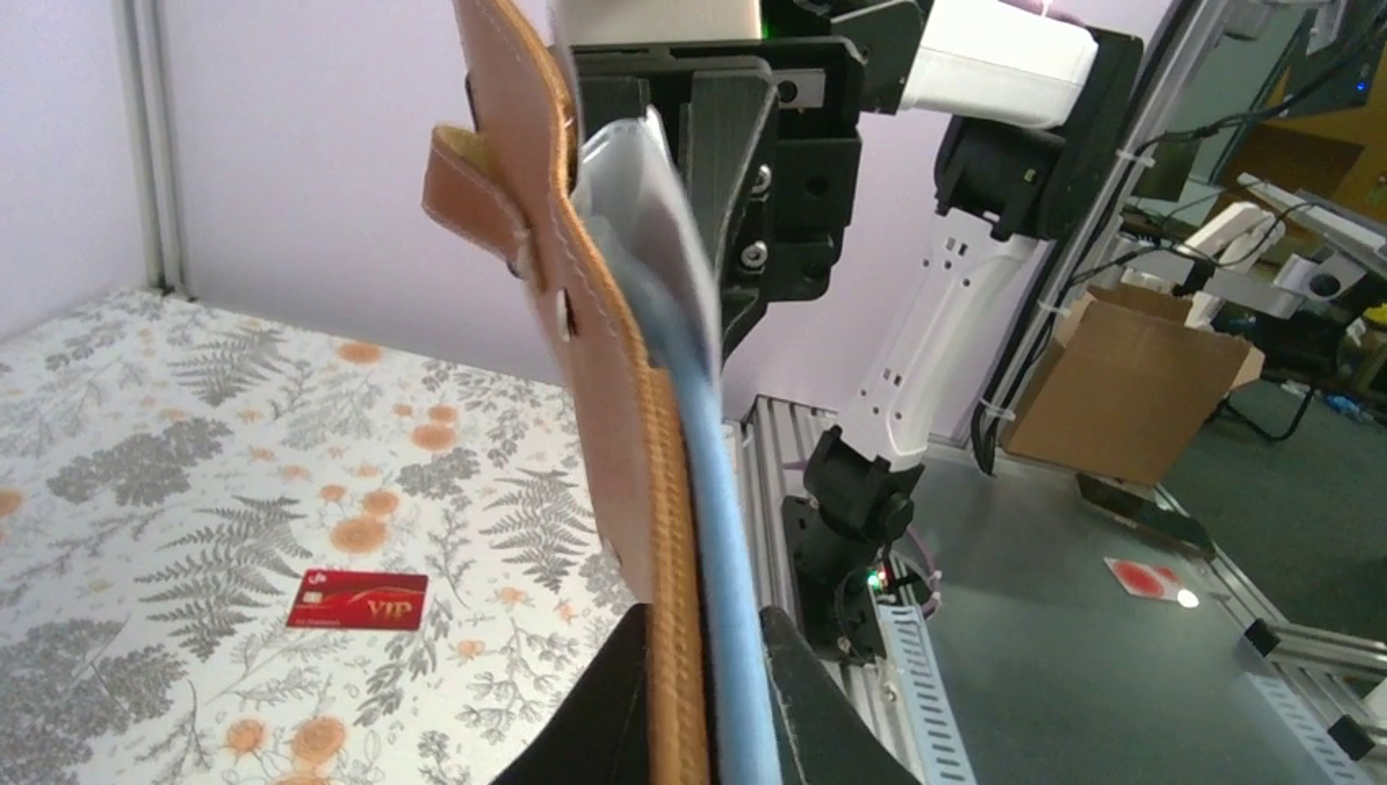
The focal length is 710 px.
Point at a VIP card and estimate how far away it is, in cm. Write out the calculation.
Pixel: (357, 599)
Opposite edges: (294, 597), (423, 603)
Apparent size = √((423 - 294)² + (603 - 597)²) = 129 px
Actual size ≈ 8.7 cm
Distance = focal length · actual size / apparent size = 710 · 8.7 / 129 = 47.9 cm
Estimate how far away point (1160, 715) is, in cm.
60.2
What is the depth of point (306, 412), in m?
0.668
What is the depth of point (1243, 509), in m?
2.774
